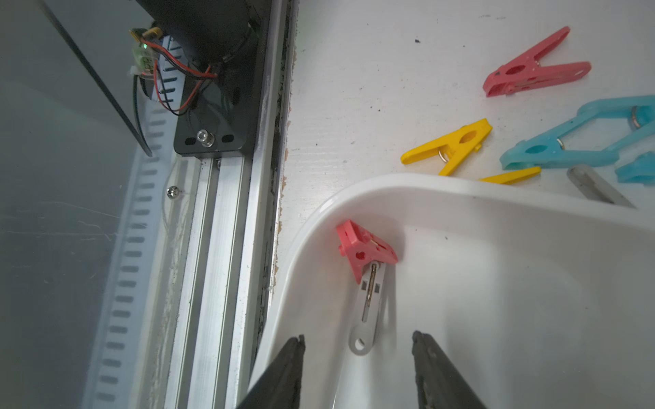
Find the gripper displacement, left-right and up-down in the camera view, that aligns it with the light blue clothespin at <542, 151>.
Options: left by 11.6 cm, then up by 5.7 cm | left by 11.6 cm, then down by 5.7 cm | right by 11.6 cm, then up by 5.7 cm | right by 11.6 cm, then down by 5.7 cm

right by 11.6 cm, then up by 5.7 cm

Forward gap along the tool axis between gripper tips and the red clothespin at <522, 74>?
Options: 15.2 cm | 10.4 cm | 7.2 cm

10.4 cm

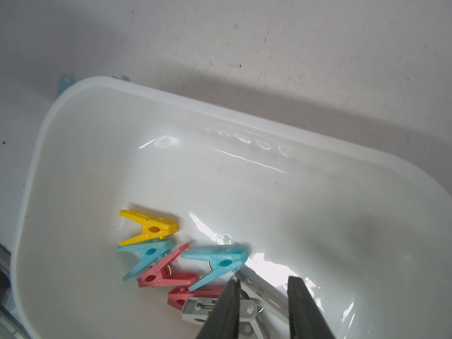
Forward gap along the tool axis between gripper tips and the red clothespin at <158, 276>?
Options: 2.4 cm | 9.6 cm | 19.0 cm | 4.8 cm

4.8 cm

